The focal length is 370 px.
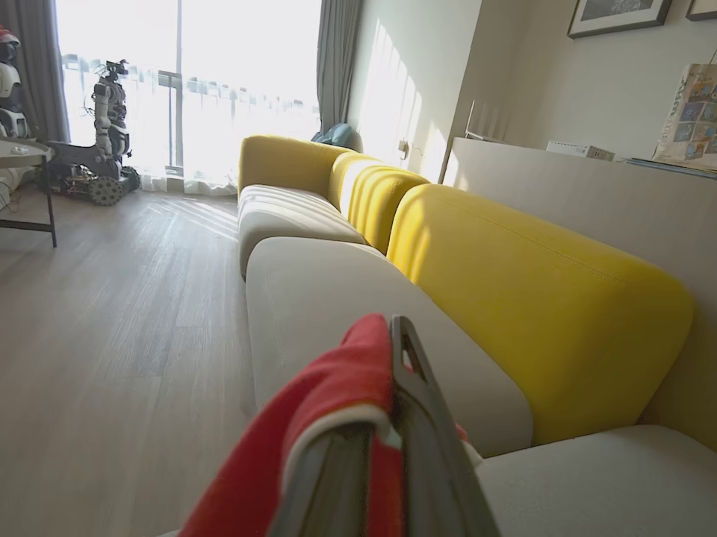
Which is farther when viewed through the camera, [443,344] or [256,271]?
[256,271]

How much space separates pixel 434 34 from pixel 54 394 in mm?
2441

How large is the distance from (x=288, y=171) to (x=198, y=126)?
1334 mm

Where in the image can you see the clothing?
(332,380)

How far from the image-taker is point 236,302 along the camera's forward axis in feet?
5.795

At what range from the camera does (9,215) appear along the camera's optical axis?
2.344m

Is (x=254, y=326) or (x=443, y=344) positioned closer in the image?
(x=443, y=344)

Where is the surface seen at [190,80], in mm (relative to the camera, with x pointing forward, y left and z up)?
(3365, 1486, 1668)

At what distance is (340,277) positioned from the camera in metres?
1.242

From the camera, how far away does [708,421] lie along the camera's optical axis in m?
0.741

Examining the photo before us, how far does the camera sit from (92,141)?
3147 millimetres

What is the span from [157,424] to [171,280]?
979mm

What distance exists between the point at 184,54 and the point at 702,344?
12.968ft

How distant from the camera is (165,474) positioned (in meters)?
0.912

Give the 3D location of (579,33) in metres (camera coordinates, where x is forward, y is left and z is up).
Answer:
(1.579, -0.984, 1.054)

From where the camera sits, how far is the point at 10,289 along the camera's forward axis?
157.9 cm

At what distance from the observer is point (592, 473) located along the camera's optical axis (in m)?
0.614

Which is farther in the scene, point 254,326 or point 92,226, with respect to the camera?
point 92,226
